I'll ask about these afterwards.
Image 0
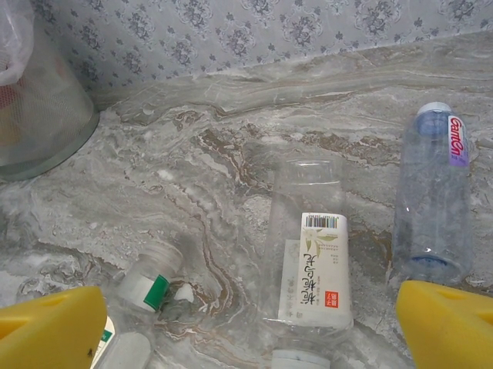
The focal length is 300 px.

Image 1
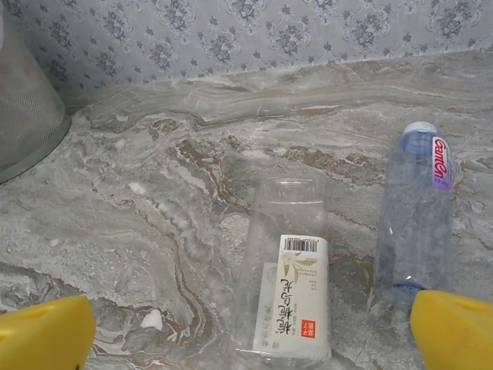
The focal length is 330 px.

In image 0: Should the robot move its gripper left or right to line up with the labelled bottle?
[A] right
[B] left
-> A
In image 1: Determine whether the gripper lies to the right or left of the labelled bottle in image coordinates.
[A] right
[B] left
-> B
